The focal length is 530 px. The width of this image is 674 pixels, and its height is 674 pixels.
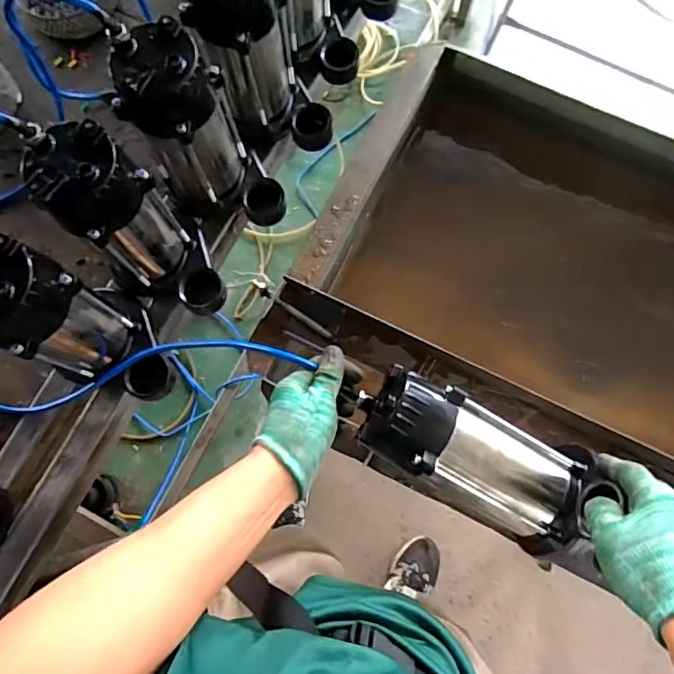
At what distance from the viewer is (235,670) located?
1.227 ft

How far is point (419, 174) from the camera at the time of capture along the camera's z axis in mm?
863

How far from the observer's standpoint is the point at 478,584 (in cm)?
132.0

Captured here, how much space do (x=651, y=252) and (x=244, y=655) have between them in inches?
29.22

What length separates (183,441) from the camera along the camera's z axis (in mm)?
1428

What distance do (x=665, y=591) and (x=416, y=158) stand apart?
0.680 metres

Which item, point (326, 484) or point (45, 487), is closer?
point (45, 487)

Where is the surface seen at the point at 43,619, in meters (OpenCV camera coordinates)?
(-0.183, 0.176, 0.332)

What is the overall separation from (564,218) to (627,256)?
4.14 inches

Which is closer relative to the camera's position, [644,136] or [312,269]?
[312,269]

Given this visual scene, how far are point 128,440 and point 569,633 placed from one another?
3.971 ft

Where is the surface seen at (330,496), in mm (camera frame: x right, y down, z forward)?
(-17, 409, 1368)

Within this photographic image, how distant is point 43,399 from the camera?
65.5 centimetres

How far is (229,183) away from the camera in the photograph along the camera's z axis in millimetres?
675

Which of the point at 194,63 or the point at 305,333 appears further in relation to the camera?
the point at 305,333

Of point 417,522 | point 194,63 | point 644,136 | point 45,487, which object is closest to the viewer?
point 194,63

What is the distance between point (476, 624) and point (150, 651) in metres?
1.151

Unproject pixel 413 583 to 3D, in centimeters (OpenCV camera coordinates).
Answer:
(18.0, 57.7, 124.8)

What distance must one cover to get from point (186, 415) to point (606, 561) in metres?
1.191

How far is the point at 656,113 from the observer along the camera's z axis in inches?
57.84

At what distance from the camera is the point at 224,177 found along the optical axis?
667 millimetres

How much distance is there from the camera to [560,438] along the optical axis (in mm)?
636

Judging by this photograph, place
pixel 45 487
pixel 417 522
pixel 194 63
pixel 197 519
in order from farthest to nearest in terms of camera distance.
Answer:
pixel 417 522 → pixel 45 487 → pixel 194 63 → pixel 197 519
